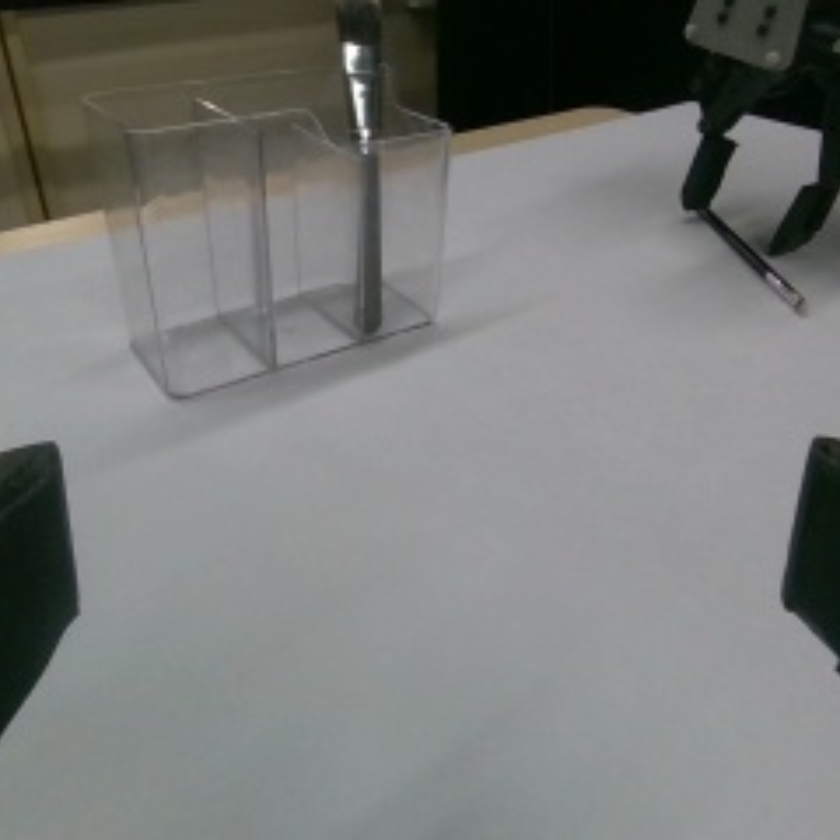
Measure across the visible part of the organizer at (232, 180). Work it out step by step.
Real size ≈ 11.6 cm
Edges: (259, 77), (312, 355)
Size in pixels = √((312 − 259)² + (355 − 77)²) = 283 px
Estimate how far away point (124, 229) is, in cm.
26.8
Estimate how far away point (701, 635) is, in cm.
20.2
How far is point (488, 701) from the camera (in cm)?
18.6
